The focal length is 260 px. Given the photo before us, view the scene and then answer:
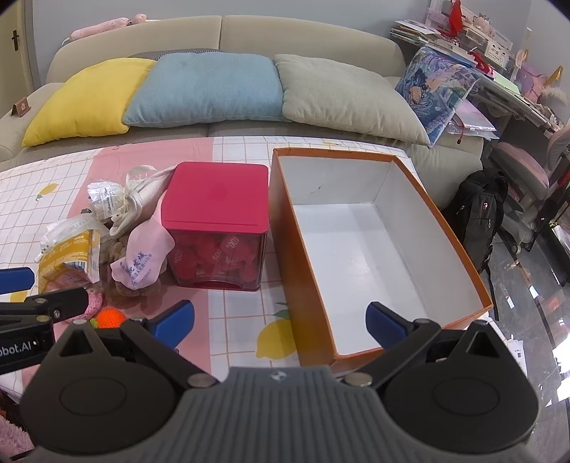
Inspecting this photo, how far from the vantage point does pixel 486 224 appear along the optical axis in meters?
0.766

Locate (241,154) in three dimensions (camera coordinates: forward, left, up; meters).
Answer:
(0.543, 0.083, 0.179)

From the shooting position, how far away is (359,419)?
0.042 m

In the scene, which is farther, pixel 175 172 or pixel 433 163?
pixel 433 163

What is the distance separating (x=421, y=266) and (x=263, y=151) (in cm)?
39.2

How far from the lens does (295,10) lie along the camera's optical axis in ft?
3.346

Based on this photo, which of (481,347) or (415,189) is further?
(415,189)

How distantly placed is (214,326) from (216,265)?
76 mm

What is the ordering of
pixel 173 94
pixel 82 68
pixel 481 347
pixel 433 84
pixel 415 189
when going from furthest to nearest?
pixel 82 68 > pixel 433 84 > pixel 173 94 > pixel 415 189 > pixel 481 347

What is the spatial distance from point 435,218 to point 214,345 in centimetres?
33.6

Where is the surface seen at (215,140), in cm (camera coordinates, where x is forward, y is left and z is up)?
(57.2, 14.9, 22.8)

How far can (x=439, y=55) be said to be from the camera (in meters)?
0.681

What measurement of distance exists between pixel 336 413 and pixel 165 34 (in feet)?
4.659

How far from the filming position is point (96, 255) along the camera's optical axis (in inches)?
10.68

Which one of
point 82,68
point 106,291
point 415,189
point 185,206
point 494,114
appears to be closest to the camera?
point 185,206

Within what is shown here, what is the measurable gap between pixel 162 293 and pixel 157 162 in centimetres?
31.1

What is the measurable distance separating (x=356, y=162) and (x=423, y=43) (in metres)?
1.177

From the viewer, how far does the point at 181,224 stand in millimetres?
256

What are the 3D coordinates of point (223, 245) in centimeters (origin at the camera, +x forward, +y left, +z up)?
(28.7, 6.2, -0.7)

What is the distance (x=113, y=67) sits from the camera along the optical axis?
24.49 inches

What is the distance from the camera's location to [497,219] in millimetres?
775

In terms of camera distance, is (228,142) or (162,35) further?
(162,35)

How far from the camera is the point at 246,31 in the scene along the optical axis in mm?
963
